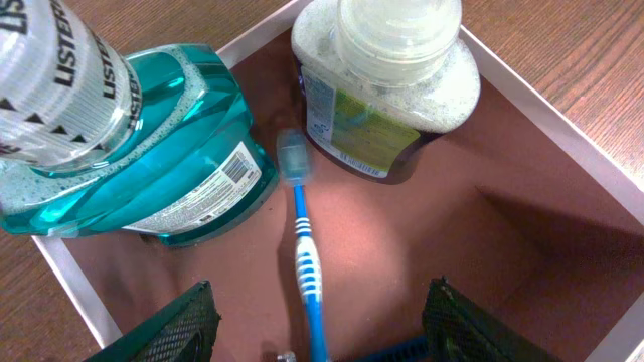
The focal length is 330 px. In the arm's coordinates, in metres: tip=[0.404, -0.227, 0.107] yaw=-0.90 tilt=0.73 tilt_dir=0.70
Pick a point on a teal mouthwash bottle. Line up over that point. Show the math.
Teal mouthwash bottle: pixel (172, 151)
Spot straight below the gripper: (325, 284)
Offset right in the image ≈ -0.042 m
Offset up in the image ≈ 0.040 m
Image right, in the arm's axes = (cos(yaw), sin(yaw)) = (cos(-0.90), sin(-0.90)) = (0.622, -0.783)
Image up, in the arm's axes = (-sin(yaw), cos(yaw)) = (0.783, 0.622)
Move = offset right * image right + offset up * image up = -0.042 * (0.622, -0.783) + 0.040 * (0.783, 0.622) = (0.005, 0.058) m
Goal = tip + move = (0.404, -0.227) + (0.005, 0.058) = (0.409, -0.169) m
Distance to move = sqrt(0.005^2 + 0.058^2) = 0.058 m
Lined up before the move (within 0.02 m)? 0.058 >= 0.02, so no
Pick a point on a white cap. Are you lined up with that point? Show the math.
White cap: pixel (398, 38)
Spot straight below the gripper: (325, 284)
Offset right in the image ≈ 0.025 m
Offset up in the image ≈ 0.078 m
Image right, in the arm's axes = (cos(yaw), sin(yaw)) = (cos(-0.90), sin(-0.90)) = (0.622, -0.783)
Image up, in the arm's axes = (-sin(yaw), cos(yaw)) = (0.783, 0.622)
Move = offset right * image right + offset up * image up = 0.025 * (0.622, -0.783) + 0.078 * (0.783, 0.622) = (0.077, 0.029) m
Goal = tip + move = (0.404, -0.227) + (0.077, 0.029) = (0.481, -0.198) m
Distance to move = sqrt(0.077^2 + 0.029^2) = 0.082 m
Lined up (within 0.02 m)? 0.082 >= 0.02, so no
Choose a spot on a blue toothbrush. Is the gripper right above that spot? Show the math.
Blue toothbrush: pixel (304, 241)
Spot straight below the gripper: (325, 284)
Offset right in the image ≈ -0.013 m
Offset up in the image ≈ 0.026 m
Image right, in the arm's axes = (cos(yaw), sin(yaw)) = (cos(-0.90), sin(-0.90)) = (0.622, -0.783)
Image up, in the arm's axes = (-sin(yaw), cos(yaw)) = (0.783, 0.622)
Move = offset right * image right + offset up * image up = -0.013 * (0.622, -0.783) + 0.026 * (0.783, 0.622) = (0.012, 0.026) m
Goal = tip + move = (0.404, -0.227) + (0.012, 0.026) = (0.416, -0.201) m
Distance to move = sqrt(0.012^2 + 0.026^2) = 0.029 m
Lined up (within 0.02 m)? 0.029 >= 0.02, so no
